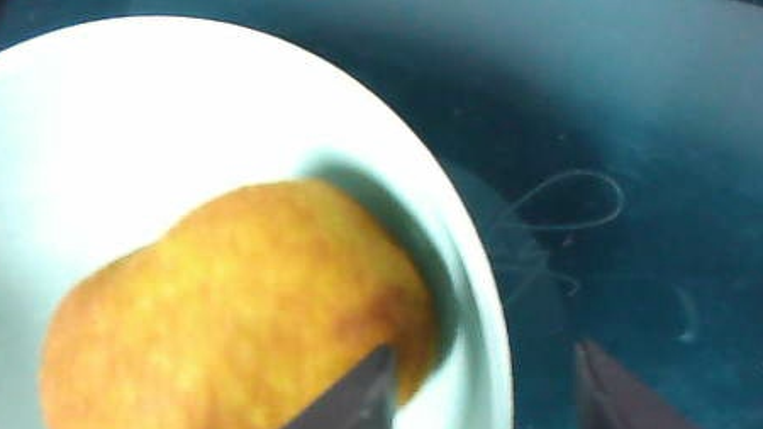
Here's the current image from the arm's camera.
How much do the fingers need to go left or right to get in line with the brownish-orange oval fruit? Left by 0.043 metres
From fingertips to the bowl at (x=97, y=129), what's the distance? Approx. 0.081 metres
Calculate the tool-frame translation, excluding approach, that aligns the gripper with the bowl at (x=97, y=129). Left by 0.069 metres, then up by 0.032 metres
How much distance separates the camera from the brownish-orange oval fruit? Approx. 0.116 metres
